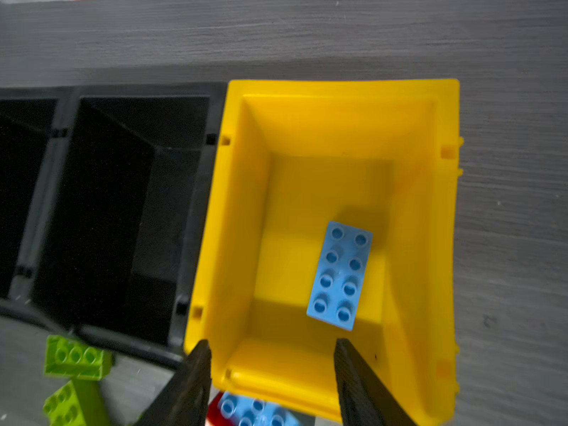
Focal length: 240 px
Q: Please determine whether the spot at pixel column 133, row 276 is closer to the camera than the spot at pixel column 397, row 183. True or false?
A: False
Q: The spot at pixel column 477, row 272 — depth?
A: 172 millimeters
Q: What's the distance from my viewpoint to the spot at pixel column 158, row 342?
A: 161 millimeters
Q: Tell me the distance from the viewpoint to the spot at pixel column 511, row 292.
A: 167 millimeters
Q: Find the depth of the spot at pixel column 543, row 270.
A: 166 millimeters
